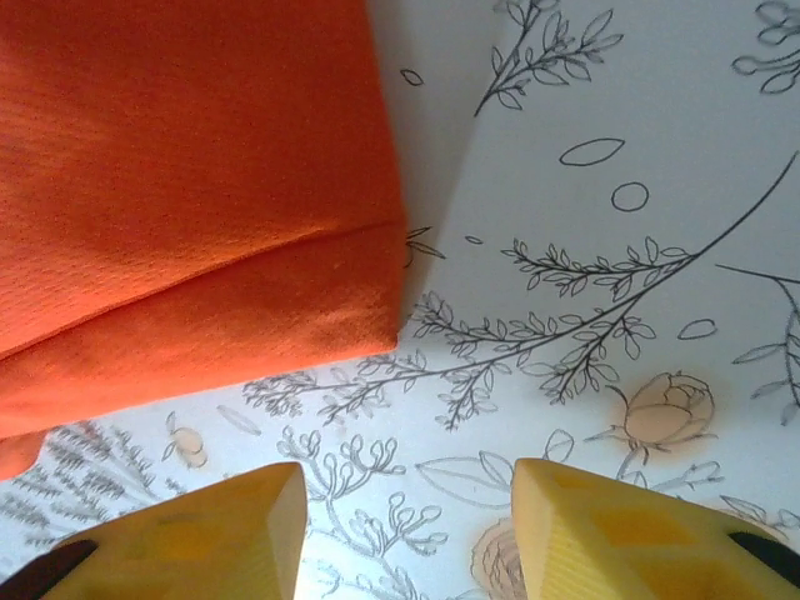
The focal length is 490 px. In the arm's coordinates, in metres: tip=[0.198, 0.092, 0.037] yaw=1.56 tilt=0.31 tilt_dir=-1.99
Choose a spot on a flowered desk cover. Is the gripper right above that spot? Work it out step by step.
Flowered desk cover: pixel (598, 150)
Spot straight below the gripper: (440, 411)
Error right in the image ≈ 0.029 m
Error up in the image ≈ 0.061 m
Image right, in the arm's axes = (cos(yaw), sin(yaw)) = (cos(1.56), sin(1.56)) = (0.011, 1.000)
Image up, in the arm's axes = (-sin(yaw), cos(yaw)) = (-1.000, 0.011)
Move = error right × image right + error up × image up = 0.029 × (0.011, 1.000) + 0.061 × (-1.000, 0.011) = (-0.061, 0.030) m
Target = tip + move = (0.198, 0.092) + (-0.061, 0.030) = (0.137, 0.122) m
Length of the move = √((-0.061)² + 0.030²) = 0.068 m
Lined up (within 0.02 m)? 0.068 ≥ 0.02, so no
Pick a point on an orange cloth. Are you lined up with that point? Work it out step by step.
Orange cloth: pixel (204, 221)
Spot straight below the gripper: (440, 411)
Error right in the image ≈ -0.034 m
Error up in the image ≈ 0.051 m
Image right, in the arm's axes = (cos(yaw), sin(yaw)) = (cos(1.56), sin(1.56)) = (0.011, 1.000)
Image up, in the arm's axes = (-sin(yaw), cos(yaw)) = (-1.000, 0.011)
Move = error right × image right + error up × image up = -0.034 × (0.011, 1.000) + 0.051 × (-1.000, 0.011) = (-0.051, -0.033) m
Target = tip + move = (0.198, 0.092) + (-0.051, -0.033) = (0.147, 0.059) m
Length of the move = √((-0.051)² + (-0.033)²) = 0.061 m
Lined up (within 0.02 m)? 0.061 ≥ 0.02, so no
